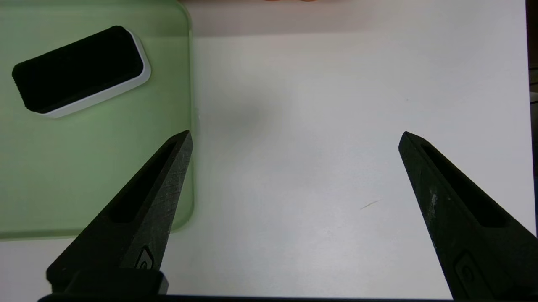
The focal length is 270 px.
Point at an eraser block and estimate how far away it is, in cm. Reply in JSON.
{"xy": [80, 68], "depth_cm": 28.2}
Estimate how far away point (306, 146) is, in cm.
31.9
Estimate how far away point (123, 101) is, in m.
0.313
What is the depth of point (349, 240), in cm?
31.5
